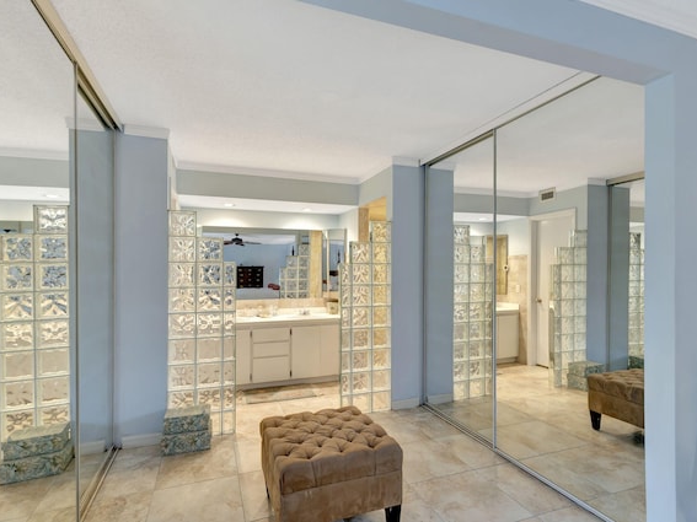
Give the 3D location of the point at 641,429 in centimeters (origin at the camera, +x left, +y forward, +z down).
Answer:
(-153, 195, 88)

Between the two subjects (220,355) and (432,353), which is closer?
(220,355)

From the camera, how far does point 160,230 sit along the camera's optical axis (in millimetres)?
2915

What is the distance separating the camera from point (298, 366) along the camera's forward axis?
4376 mm

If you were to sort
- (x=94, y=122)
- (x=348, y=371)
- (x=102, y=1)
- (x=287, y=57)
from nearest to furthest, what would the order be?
(x=102, y=1), (x=287, y=57), (x=94, y=122), (x=348, y=371)

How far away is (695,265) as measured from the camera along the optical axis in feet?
5.38

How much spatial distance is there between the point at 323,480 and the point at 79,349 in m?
1.50

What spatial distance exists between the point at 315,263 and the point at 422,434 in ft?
8.34

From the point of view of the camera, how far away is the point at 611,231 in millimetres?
2063

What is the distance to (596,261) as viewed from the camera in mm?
2172

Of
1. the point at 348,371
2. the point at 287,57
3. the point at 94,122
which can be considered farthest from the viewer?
the point at 348,371

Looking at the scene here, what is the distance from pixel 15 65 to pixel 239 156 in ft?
7.47

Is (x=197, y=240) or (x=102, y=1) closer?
(x=102, y=1)

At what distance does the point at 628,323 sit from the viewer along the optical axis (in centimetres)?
199

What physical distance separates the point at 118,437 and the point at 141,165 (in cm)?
215

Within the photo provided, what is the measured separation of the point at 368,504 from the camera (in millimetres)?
1908

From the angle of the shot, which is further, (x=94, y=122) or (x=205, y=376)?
(x=205, y=376)

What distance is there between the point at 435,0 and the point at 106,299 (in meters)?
2.70

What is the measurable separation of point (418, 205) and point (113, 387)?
123 inches

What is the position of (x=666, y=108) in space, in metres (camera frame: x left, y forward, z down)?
(-1.40, 1.64, -0.67)

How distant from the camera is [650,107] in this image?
171cm

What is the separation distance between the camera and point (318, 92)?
7.64ft

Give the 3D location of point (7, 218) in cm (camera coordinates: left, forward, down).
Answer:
(120, 127, -15)
